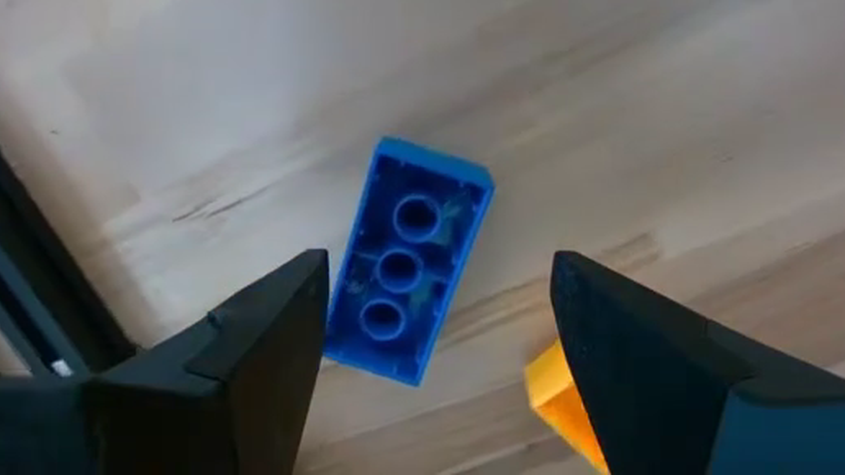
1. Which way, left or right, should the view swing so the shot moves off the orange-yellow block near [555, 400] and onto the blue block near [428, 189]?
left
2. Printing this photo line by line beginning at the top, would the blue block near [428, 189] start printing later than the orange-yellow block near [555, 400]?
no
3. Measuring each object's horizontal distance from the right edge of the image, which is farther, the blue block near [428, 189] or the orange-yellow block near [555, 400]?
the blue block
